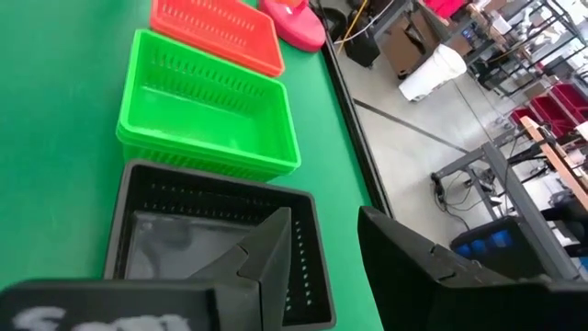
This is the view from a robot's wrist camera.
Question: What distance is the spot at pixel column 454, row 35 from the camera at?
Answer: 9.3 ft

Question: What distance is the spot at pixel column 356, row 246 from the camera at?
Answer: 1.2 ft

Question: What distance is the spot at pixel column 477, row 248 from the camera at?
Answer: 6.4 ft

